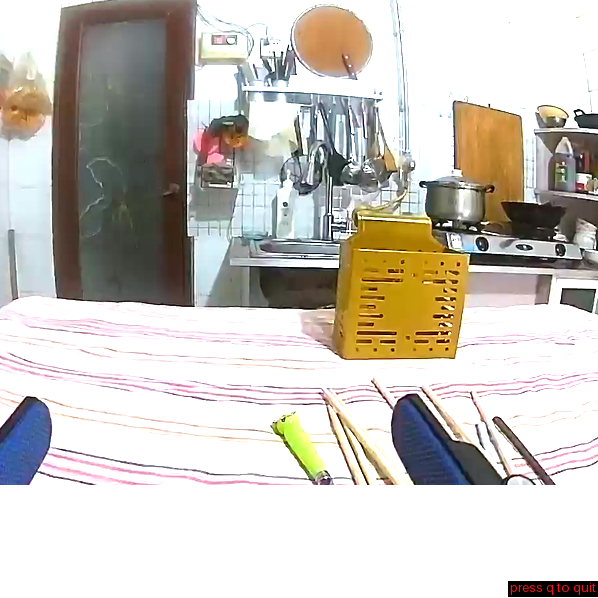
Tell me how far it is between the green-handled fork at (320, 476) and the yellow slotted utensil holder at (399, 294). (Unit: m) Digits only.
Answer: 0.3
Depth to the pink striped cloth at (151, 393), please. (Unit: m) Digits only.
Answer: 0.3
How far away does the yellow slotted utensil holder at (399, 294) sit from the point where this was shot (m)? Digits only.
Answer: 0.5
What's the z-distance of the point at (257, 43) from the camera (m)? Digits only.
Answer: 1.7
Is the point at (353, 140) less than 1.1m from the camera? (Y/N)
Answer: N
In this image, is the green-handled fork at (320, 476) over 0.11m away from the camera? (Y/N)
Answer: Y
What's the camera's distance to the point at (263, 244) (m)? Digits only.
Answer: 1.5
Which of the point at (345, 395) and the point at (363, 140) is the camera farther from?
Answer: point at (363, 140)
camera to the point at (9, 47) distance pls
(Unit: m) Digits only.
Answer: 1.5
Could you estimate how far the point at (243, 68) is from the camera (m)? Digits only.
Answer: 1.7
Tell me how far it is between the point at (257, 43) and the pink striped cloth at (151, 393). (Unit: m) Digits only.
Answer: 1.7
